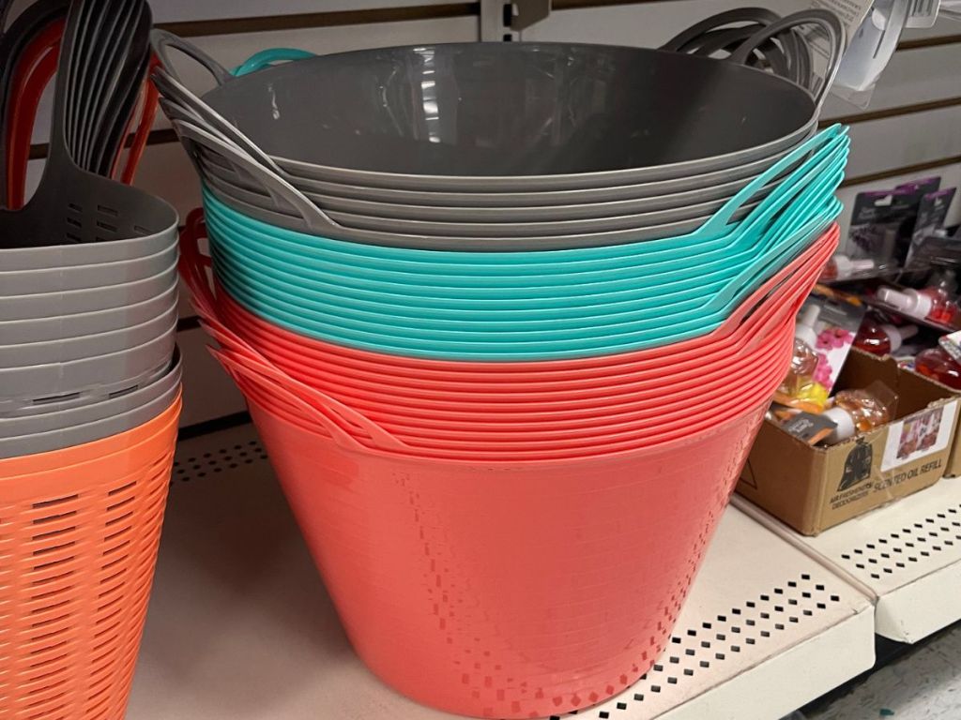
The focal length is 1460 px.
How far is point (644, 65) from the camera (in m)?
1.042
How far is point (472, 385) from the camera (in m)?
0.754
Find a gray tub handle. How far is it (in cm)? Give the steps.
Location: (261, 175)
Edges: (174, 120), (339, 230)
Apparent size = sqrt((339 - 174)^2 + (230 - 120)^2) = 198 px
Real size ≈ 10.2 cm
Distance from the camera = focal length * real size / apparent size = 1460 * 10.2 / 198 = 75.2 cm
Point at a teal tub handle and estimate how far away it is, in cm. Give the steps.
Location: (770, 174)
Edges: (699, 234), (846, 128)
Apparent size = sqrt((846 - 699)^2 + (234 - 128)^2) = 181 px
Real size ≈ 9.6 cm
Distance from the camera = focal length * real size / apparent size = 1460 * 9.6 / 181 = 77.4 cm
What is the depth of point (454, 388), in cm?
75.7
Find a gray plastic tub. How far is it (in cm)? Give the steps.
Location: (504, 112)
Edges: (167, 97), (816, 112)
Apparent size = sqrt((816 - 167)^2 + (112 - 97)^2) = 649 px
Real size ≈ 46.5 cm
Distance from the camera = focal length * real size / apparent size = 1460 * 46.5 / 649 = 104.6 cm
